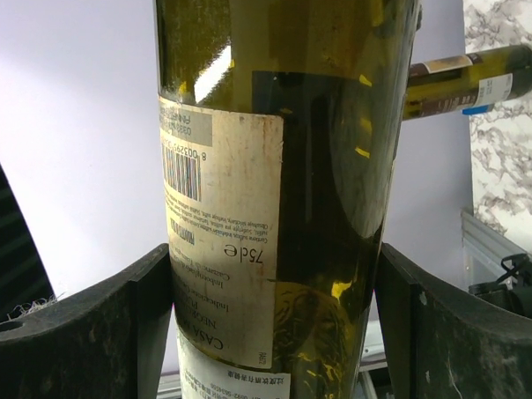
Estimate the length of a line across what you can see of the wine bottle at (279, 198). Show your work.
Real span ≈ 6.4 cm
Opposite edges: (166, 198), (387, 198)
Span in the image = 387 − 166 = 221 px
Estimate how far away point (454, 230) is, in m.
0.835
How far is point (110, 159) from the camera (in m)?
0.752
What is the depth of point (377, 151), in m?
0.101
